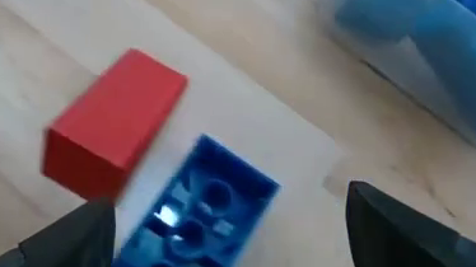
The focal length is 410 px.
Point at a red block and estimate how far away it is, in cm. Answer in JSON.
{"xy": [102, 132], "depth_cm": 13.8}
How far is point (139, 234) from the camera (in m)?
0.132
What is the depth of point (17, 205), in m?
0.147
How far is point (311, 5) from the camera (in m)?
0.198
